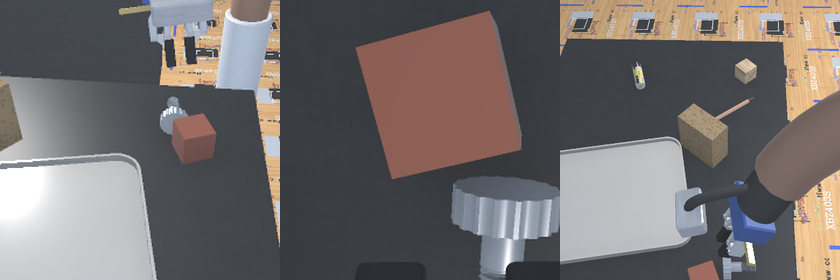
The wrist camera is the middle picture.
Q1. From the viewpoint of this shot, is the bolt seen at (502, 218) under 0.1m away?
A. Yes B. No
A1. B

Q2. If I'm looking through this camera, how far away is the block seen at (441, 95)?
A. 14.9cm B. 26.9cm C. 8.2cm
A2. A

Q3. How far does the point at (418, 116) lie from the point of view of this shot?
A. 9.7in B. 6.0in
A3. B

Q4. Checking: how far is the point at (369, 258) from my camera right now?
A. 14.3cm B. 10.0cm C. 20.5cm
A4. C

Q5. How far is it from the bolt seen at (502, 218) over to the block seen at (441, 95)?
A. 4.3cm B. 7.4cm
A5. A

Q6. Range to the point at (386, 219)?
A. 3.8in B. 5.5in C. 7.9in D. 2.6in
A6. C

